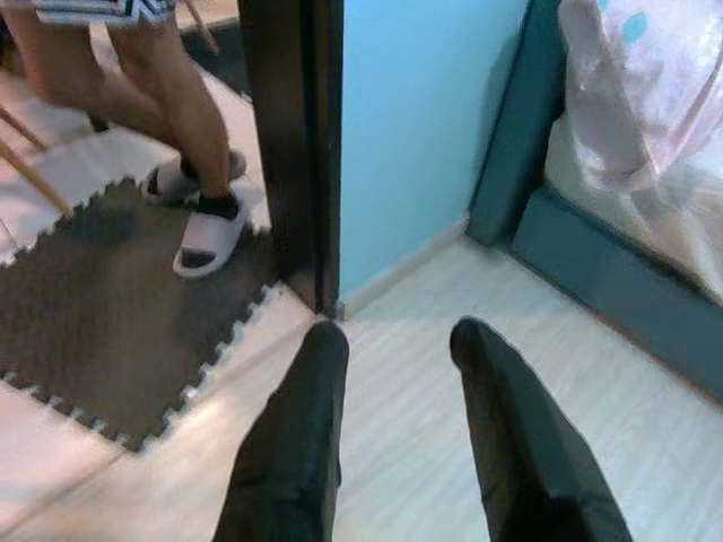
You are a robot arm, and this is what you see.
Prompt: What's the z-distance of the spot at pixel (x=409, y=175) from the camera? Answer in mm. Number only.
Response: 820

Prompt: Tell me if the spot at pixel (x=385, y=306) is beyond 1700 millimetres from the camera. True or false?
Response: False.

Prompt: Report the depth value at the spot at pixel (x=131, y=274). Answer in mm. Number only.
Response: 968

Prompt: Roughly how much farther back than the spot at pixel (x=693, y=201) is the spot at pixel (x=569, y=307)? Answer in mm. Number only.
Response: 291

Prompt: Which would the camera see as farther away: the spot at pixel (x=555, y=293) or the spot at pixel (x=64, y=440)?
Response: spot at pixel (x=555, y=293)

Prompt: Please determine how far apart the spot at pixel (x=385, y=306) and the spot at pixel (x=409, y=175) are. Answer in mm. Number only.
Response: 304

